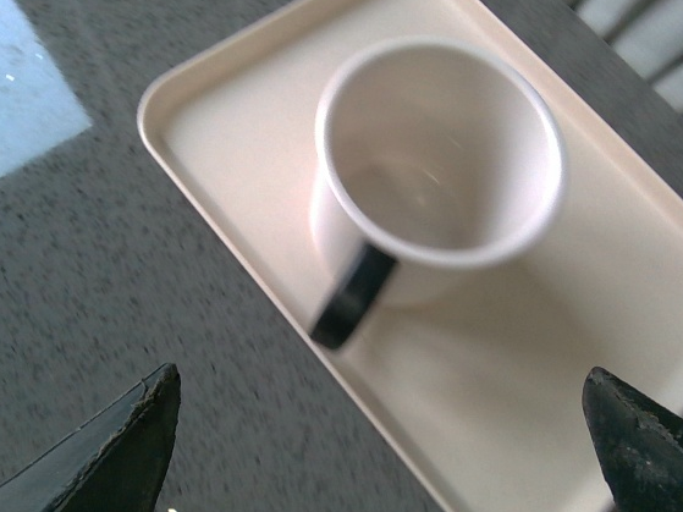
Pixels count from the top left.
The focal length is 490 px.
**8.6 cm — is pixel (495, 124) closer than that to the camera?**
No

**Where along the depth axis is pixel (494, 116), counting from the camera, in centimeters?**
I'd estimate 21.0 cm.

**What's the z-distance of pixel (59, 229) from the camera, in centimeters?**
That's 24.2 cm.

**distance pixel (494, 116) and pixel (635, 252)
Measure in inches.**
Somewhere around 5.7 in.

